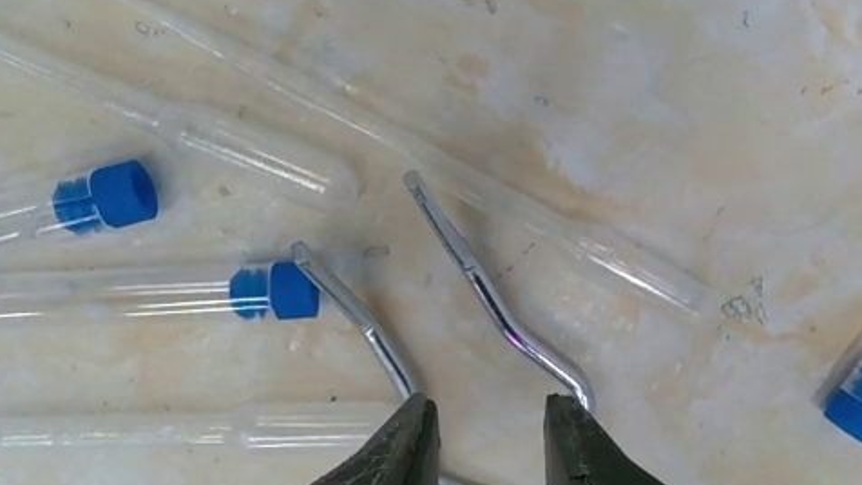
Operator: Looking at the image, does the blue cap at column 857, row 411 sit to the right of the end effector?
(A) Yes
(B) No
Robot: A
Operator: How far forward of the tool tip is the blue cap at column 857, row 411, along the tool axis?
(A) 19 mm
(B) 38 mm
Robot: A
